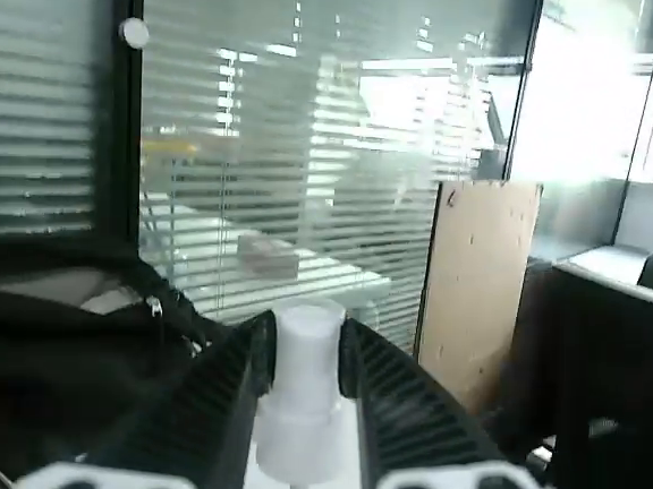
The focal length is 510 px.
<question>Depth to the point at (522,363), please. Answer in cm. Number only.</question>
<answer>136</answer>
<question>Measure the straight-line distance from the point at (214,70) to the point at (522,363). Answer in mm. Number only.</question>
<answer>1089</answer>
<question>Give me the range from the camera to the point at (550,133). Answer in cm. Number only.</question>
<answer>131</answer>
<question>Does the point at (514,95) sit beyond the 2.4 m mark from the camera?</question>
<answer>No.</answer>
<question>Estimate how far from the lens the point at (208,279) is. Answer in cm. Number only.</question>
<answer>76</answer>
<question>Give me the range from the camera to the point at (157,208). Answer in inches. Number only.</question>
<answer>27</answer>
